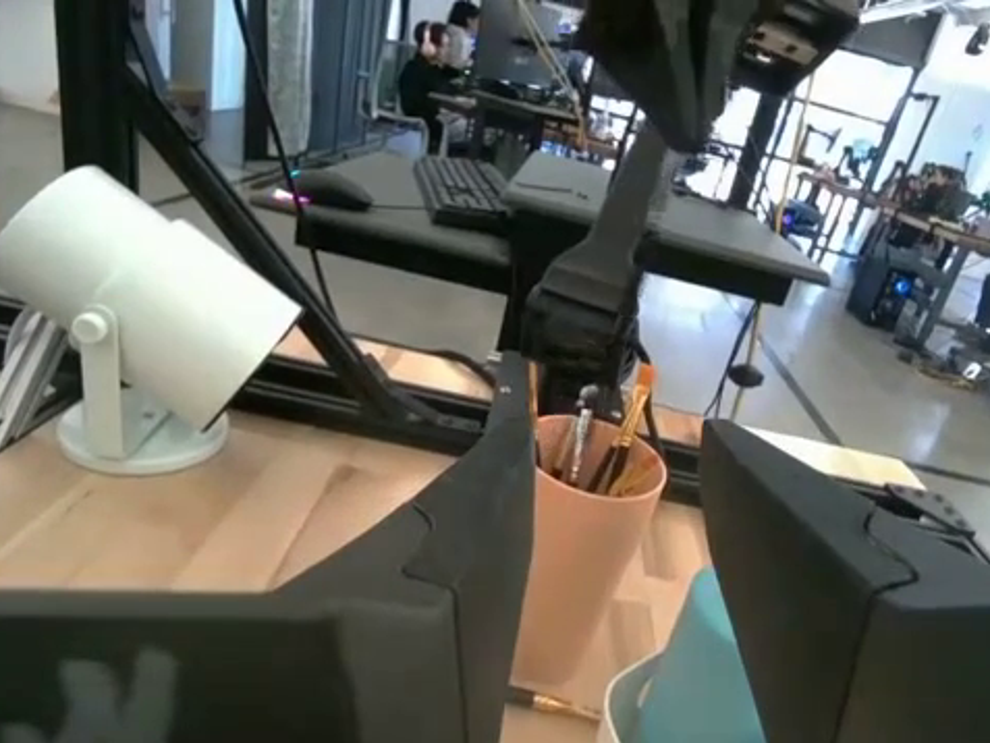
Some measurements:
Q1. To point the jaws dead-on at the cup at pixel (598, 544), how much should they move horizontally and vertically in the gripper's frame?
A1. right by 4mm and down by 127mm

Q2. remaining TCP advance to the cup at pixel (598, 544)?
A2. 169mm

